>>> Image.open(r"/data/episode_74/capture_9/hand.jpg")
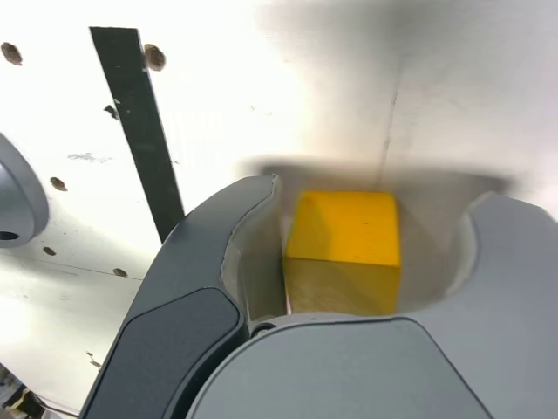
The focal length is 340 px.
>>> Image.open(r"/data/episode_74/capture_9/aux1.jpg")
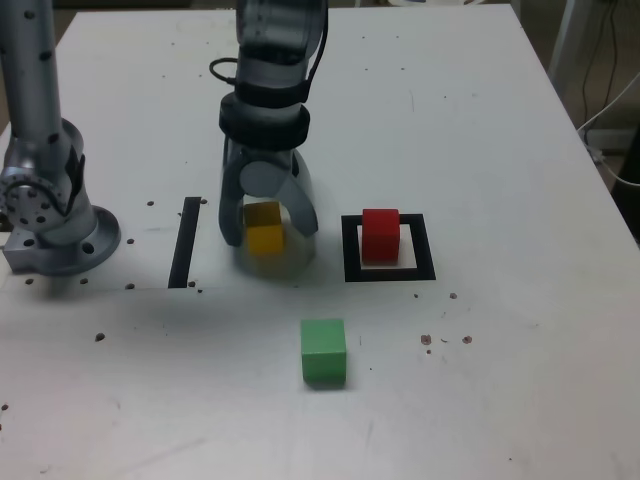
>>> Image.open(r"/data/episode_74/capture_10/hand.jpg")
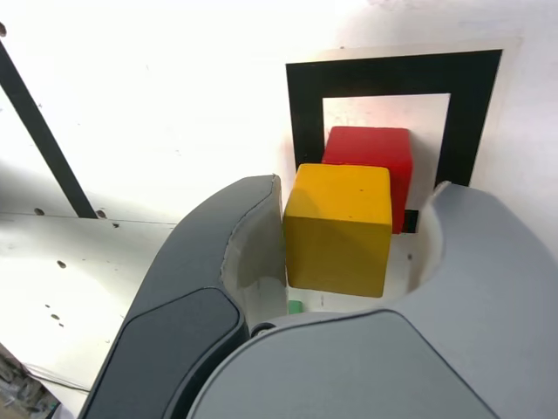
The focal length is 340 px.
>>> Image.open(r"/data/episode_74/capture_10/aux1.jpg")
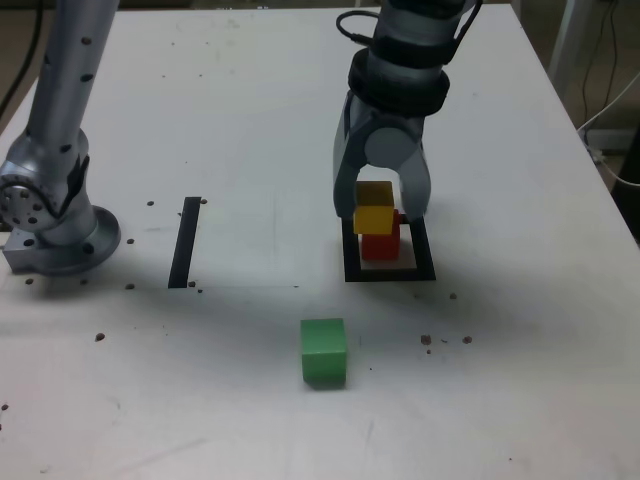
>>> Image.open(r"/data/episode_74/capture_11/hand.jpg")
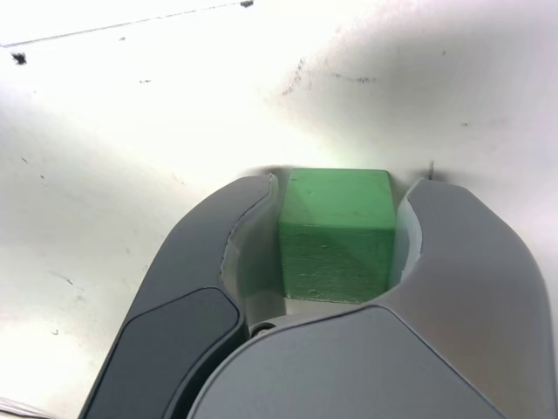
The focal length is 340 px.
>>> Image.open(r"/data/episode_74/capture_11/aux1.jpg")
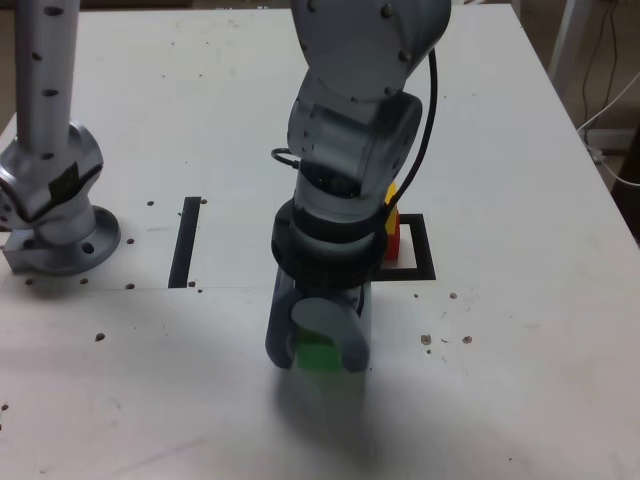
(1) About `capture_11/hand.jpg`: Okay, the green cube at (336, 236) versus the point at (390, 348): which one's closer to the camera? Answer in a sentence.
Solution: Between the green cube at (336, 236) and the point at (390, 348), the lens is nearest to the point at (390, 348).
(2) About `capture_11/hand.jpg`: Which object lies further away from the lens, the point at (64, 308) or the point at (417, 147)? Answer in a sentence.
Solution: Between the point at (64, 308) and the point at (417, 147), the greater distance from the camera belongs to the point at (64, 308).
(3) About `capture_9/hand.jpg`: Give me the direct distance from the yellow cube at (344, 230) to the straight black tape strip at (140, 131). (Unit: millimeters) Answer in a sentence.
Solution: The yellow cube at (344, 230) and the straight black tape strip at (140, 131) sit about 96 mm from each other.
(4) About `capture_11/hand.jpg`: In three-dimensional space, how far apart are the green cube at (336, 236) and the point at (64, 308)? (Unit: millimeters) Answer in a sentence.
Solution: A string stretched from the green cube at (336, 236) to the point at (64, 308) would measure 225 mm.
